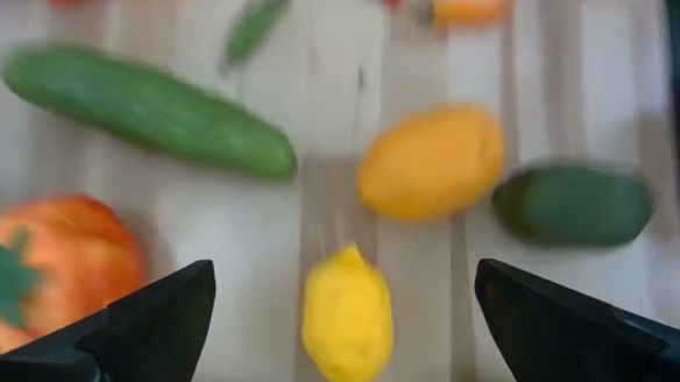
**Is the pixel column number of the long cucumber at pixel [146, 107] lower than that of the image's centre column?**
yes

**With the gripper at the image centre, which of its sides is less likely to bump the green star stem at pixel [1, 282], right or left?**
right

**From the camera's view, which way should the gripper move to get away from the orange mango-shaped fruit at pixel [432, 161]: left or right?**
left

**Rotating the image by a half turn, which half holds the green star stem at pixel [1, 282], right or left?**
right

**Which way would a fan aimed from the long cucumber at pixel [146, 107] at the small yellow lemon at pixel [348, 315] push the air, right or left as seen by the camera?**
right

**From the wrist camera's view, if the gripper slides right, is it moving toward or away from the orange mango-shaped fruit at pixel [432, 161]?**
toward

